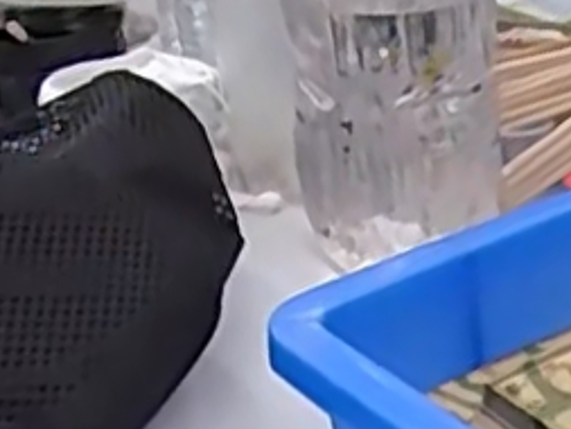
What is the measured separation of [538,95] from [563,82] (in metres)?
0.017

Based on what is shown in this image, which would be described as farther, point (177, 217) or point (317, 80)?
point (317, 80)

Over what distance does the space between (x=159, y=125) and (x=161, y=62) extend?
0.550ft

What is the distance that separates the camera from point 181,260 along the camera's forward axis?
42.8cm

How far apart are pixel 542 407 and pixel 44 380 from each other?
0.149 metres

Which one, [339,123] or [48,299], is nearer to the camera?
[48,299]

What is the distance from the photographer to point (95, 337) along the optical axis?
398 millimetres

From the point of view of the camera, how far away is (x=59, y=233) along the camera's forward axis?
0.413 m

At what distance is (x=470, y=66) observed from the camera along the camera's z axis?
0.492m

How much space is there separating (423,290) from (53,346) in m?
0.112

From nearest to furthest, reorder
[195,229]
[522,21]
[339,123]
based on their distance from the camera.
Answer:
[195,229]
[339,123]
[522,21]

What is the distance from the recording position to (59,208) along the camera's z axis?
42.0cm

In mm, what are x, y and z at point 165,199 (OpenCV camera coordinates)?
(-40, -5, 437)

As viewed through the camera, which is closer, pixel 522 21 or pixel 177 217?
pixel 177 217

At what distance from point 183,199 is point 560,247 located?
0.130 m

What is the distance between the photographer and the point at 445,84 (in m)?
0.489

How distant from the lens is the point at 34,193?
42.3cm

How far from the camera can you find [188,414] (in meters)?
0.449

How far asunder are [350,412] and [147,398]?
0.323ft

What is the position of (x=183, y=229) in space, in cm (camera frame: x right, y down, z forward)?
(-3.4, 0.5, 43.7)

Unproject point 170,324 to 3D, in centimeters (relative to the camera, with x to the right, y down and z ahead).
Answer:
(-3.7, 3.5, 41.8)

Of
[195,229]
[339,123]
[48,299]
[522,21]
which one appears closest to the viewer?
[48,299]

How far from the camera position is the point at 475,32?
491 millimetres
